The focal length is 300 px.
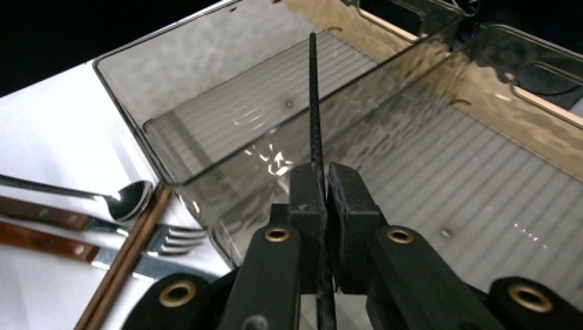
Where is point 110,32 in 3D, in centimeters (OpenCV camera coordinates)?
(-24.5, -18.0, 40.2)

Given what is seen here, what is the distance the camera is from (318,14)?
0.345m

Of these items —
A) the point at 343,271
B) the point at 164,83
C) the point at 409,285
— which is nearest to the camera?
the point at 409,285

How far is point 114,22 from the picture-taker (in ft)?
1.310

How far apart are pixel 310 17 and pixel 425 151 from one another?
0.668 ft

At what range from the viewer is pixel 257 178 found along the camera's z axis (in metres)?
0.196

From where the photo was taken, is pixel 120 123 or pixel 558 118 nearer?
pixel 558 118

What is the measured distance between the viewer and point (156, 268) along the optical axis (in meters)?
0.210

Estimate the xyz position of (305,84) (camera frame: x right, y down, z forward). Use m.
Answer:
(0.015, -0.083, 0.310)

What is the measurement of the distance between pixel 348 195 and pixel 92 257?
0.219 metres

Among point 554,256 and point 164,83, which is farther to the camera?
point 164,83

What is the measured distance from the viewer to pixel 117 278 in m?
0.201

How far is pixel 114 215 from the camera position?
9.13 inches

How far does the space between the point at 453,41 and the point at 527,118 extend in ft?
0.291

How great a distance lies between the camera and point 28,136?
297mm

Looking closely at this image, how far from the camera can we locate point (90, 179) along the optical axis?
0.262m

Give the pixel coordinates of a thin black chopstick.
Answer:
(314, 103)

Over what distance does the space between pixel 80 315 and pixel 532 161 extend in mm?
354
